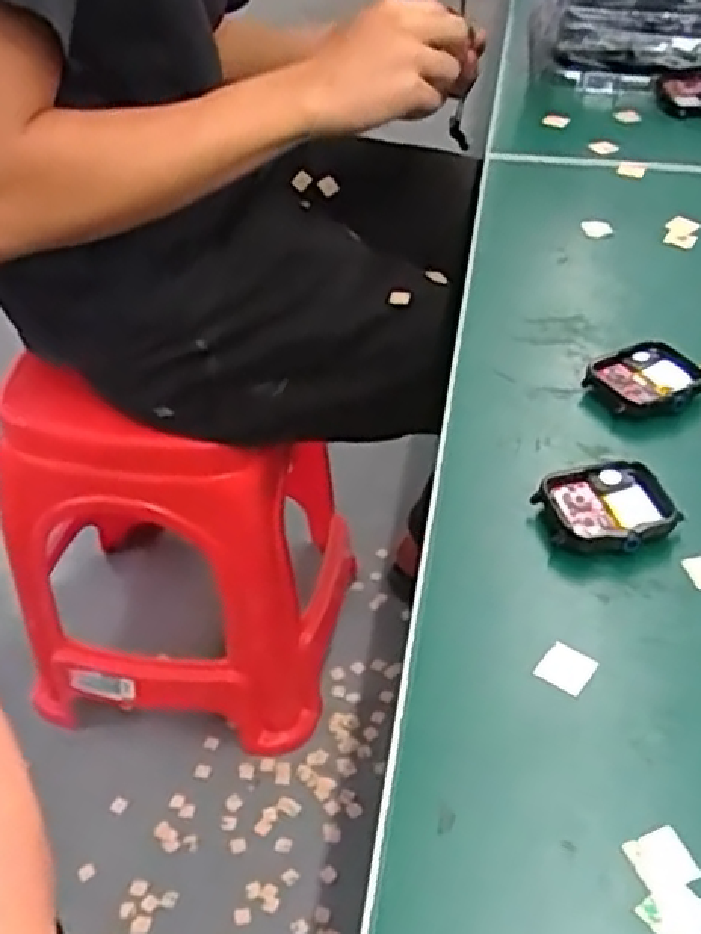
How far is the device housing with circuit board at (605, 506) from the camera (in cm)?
34.0
